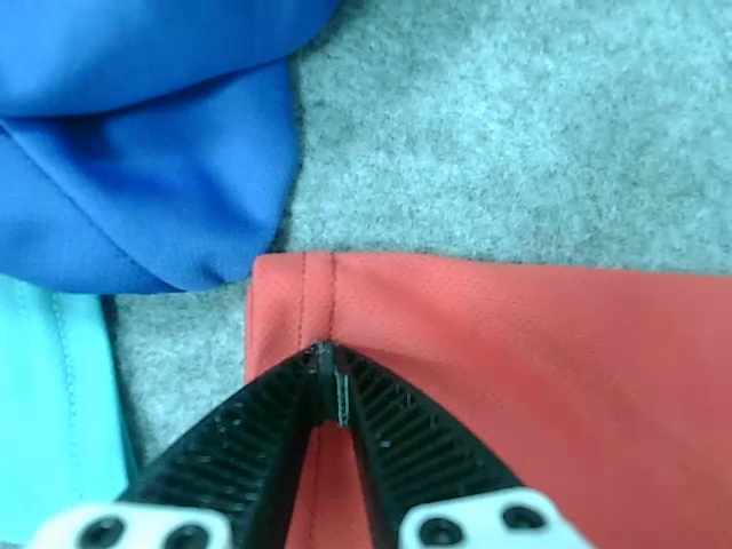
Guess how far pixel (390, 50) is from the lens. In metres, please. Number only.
0.144
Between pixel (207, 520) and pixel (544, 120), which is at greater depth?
pixel (544, 120)
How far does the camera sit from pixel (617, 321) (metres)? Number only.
0.126
